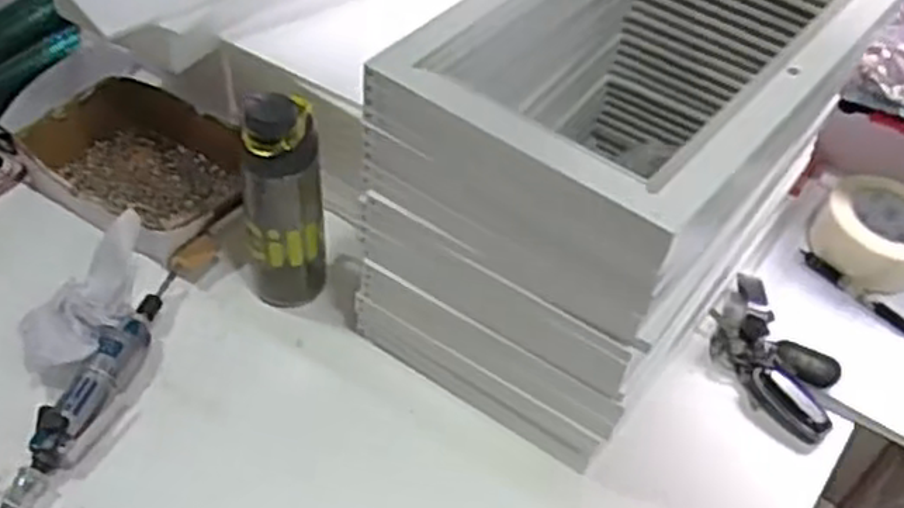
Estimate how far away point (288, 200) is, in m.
0.836
